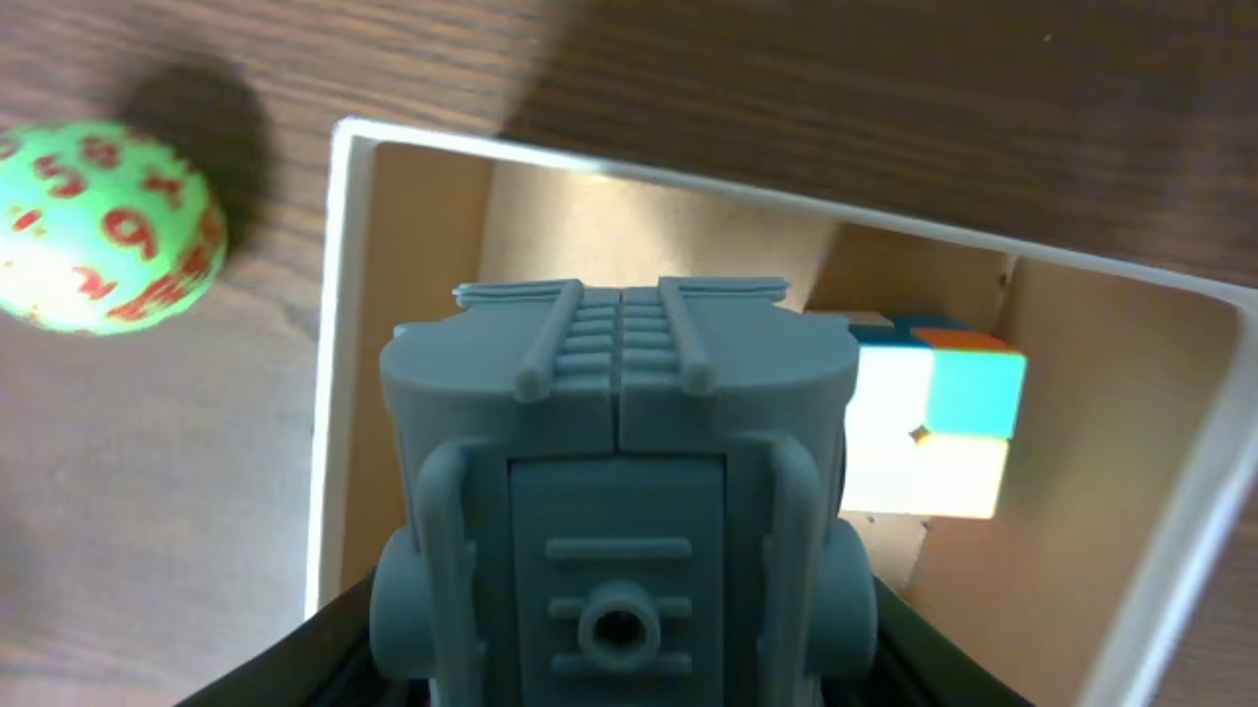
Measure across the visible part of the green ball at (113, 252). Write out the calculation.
True size ≈ 6.2 cm
Opposite edges: (113, 124), (113, 332)
Size in pixels = 332 − 124 = 208 px
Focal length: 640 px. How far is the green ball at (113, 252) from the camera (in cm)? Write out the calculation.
Distance = focal length × true size ÷ size in pixels = 640 × 6.2 ÷ 208 = 19.1 cm
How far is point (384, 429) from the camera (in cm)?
15.7
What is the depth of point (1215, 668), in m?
0.246
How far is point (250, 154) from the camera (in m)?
0.227
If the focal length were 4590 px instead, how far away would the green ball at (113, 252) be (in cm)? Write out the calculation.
Distance = focal length × true size ÷ size in pixels = 4590 × 6.2 ÷ 208 = 136.8 cm
